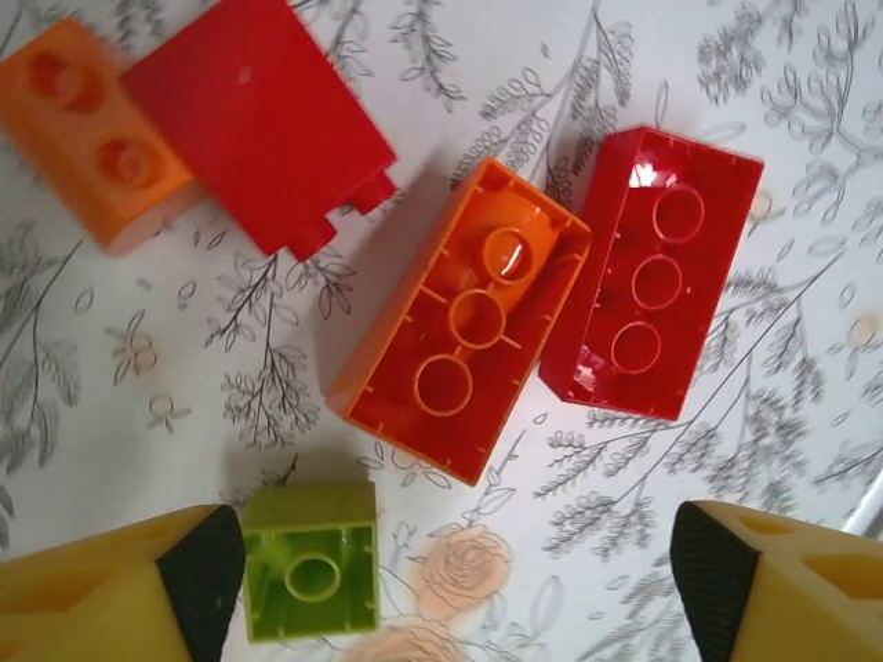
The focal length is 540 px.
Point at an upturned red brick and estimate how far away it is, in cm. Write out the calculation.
Pixel: (651, 271)
Opposite edges: (608, 408), (687, 139)
Size in the image = √((687 - 608)² + (408 - 139)²) = 280 px
Real size ≈ 6.3 cm
Depth = focal length × real size / size in the image = 540 × 6.3 / 280 = 12.2 cm
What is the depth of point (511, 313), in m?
0.12
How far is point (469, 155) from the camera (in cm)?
13.2
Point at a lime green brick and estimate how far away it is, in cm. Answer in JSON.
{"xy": [311, 581], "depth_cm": 13.1}
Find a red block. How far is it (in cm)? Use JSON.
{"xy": [264, 116], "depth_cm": 9.5}
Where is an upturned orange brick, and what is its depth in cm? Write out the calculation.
Pixel: (462, 322)
Opposite edges: (398, 446), (541, 194)
Size in the image = √((541 - 398)² + (446 - 194)²) = 290 px
Real size ≈ 6.3 cm
Depth = focal length × real size / size in the image = 540 × 6.3 / 290 = 11.7 cm
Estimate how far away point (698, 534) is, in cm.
8.4
